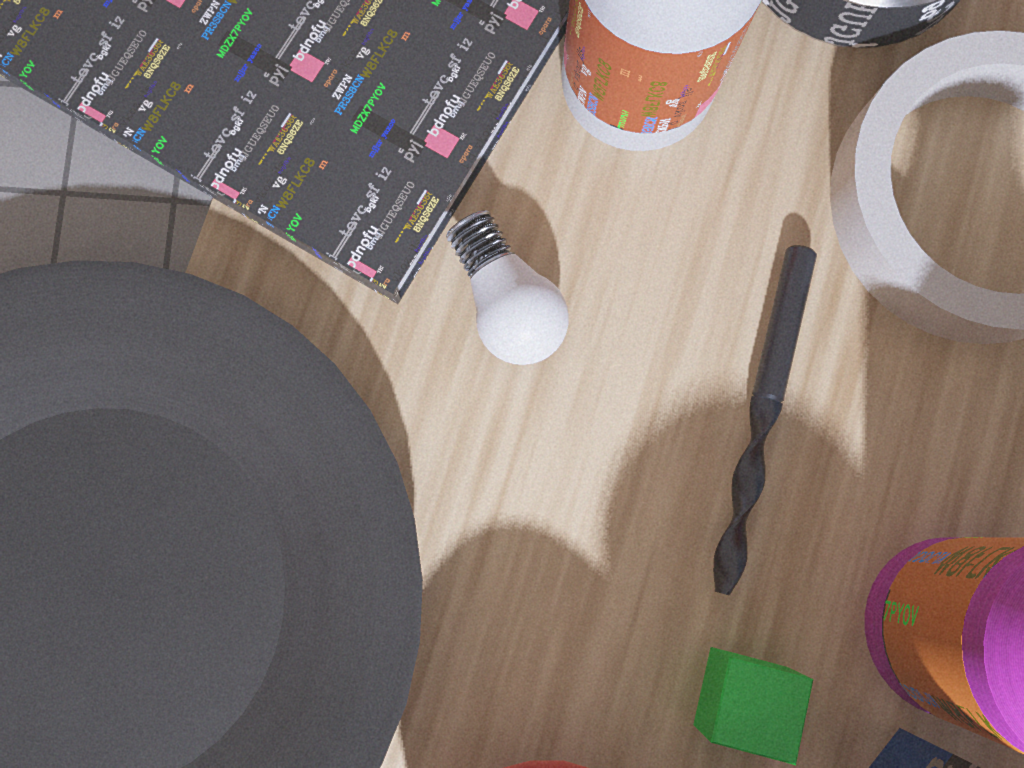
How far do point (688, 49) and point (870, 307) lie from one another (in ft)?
0.379

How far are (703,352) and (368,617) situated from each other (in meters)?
0.137

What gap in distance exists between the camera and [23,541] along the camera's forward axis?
12.32 inches

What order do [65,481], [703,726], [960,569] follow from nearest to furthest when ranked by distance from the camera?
[960,569] < [703,726] < [65,481]

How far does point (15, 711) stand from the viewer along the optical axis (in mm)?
305

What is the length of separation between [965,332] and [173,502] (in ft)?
0.851

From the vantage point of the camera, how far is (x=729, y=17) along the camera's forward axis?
0.846 ft

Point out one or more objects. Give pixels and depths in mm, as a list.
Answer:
- bulb (508, 294): 302 mm

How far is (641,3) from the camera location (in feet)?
0.834

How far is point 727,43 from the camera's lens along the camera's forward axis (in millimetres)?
274

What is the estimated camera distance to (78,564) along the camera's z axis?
312mm

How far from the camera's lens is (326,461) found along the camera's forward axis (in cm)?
30.8

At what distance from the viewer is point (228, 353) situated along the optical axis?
31.2 cm

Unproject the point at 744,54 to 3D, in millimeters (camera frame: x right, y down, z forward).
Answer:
(81, -115, 344)

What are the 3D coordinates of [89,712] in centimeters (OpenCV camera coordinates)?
(-13.1, 10.1, 30.5)

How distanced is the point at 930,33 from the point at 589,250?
0.471 feet

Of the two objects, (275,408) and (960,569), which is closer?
(960,569)

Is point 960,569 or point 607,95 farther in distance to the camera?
point 607,95
